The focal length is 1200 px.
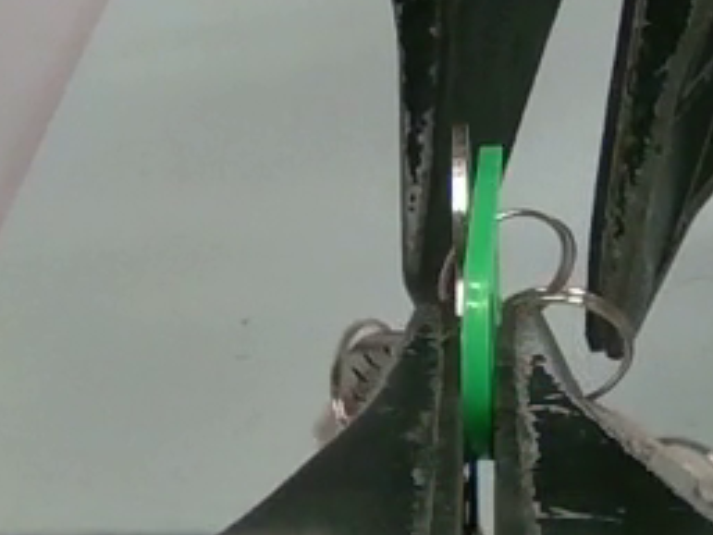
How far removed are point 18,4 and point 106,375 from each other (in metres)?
0.284

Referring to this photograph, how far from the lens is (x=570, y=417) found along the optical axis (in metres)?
0.104

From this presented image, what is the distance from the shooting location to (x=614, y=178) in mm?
166

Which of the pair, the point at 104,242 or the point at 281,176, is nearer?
the point at 281,176

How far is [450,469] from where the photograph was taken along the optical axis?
3.70 inches

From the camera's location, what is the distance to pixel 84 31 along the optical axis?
0.851 m

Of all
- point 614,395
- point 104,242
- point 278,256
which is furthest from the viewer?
point 104,242

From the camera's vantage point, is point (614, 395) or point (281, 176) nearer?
point (614, 395)

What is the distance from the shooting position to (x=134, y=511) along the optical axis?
0.610 meters

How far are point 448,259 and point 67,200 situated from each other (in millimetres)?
617

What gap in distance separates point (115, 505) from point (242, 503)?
79 millimetres

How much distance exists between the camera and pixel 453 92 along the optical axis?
0.579 ft

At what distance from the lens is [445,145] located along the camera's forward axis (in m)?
0.177

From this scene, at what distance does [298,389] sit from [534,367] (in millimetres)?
478

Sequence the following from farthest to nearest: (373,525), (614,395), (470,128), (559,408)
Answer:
1. (614,395)
2. (470,128)
3. (559,408)
4. (373,525)

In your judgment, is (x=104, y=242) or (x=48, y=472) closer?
(x=48, y=472)

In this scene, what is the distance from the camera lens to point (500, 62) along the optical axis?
0.190 m

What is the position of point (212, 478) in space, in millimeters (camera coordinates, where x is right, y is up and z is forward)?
(-67, -100, 594)

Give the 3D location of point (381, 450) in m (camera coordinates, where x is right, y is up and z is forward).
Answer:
(0.002, -0.015, 0.098)

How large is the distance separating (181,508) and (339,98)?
9.42 inches

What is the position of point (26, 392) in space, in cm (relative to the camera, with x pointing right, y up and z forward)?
(-18.2, -6.8, 69.8)

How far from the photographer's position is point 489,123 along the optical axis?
0.619 ft

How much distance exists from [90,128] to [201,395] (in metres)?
0.244
